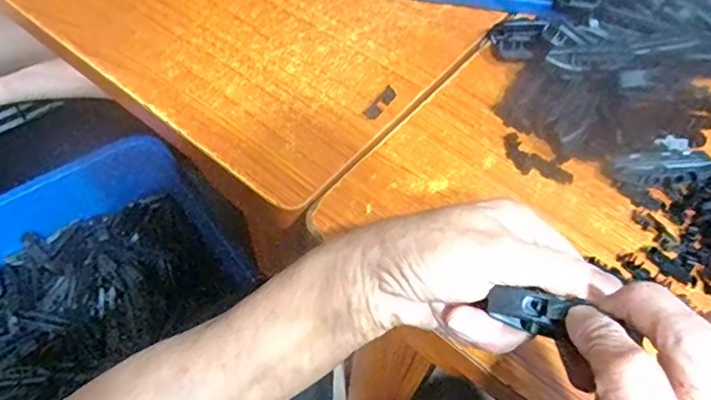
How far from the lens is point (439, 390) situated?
881 mm

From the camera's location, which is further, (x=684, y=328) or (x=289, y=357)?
(x=289, y=357)

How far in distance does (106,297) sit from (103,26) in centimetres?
40.0

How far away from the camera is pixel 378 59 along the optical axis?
466mm

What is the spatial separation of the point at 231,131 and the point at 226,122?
0.40 inches

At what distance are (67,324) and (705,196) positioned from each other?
0.732 metres

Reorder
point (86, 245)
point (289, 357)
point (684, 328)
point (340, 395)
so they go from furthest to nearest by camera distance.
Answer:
point (340, 395) → point (86, 245) → point (289, 357) → point (684, 328)

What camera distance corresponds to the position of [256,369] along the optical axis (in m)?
0.285

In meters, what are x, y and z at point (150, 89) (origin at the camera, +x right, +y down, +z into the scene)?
(-0.164, -0.088, 0.437)

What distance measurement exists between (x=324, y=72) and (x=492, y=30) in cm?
15.3

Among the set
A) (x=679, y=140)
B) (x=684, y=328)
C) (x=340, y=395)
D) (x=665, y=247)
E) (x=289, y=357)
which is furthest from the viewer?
(x=340, y=395)

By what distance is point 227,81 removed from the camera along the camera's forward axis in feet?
1.465

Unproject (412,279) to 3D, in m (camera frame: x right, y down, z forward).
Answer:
(0.027, 0.038, 0.262)

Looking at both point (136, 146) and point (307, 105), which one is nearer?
point (307, 105)

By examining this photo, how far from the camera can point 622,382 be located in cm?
19.3

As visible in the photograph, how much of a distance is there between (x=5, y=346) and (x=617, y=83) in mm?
770

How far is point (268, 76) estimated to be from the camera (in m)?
0.452

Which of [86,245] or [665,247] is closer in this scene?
[665,247]

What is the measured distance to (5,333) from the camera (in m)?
0.713

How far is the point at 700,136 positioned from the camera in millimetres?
427

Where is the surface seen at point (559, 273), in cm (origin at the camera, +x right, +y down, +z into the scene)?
(9.4, 3.4, 25.4)

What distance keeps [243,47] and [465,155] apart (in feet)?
0.699

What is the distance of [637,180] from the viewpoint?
1.275 ft
